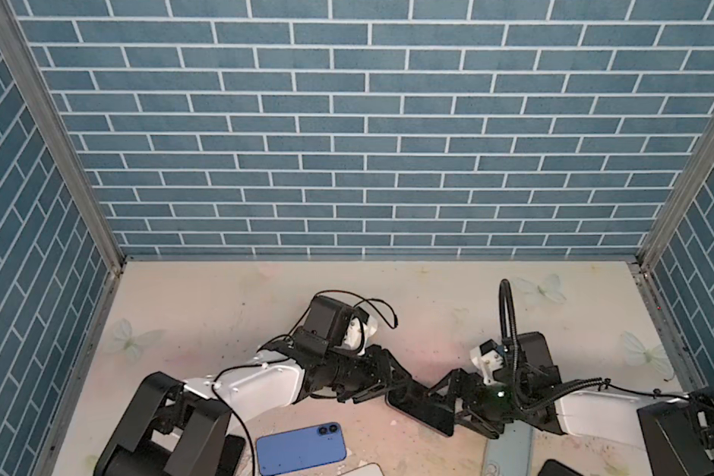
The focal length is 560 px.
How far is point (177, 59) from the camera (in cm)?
92.8
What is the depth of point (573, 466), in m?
0.935
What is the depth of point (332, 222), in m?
1.195
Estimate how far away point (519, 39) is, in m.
0.902
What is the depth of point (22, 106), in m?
0.948
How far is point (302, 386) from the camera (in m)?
0.712
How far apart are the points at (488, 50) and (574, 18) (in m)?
0.136
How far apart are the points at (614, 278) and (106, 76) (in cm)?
107.4
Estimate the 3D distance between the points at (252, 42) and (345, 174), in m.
0.296
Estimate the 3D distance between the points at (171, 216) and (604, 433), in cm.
94.0
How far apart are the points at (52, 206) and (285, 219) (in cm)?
44.0
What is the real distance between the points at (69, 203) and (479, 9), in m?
0.836
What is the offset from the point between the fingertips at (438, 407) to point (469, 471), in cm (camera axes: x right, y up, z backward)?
4.6, -10.2, 3.3
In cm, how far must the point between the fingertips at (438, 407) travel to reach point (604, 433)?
35.4
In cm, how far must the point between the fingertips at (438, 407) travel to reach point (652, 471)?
44.8
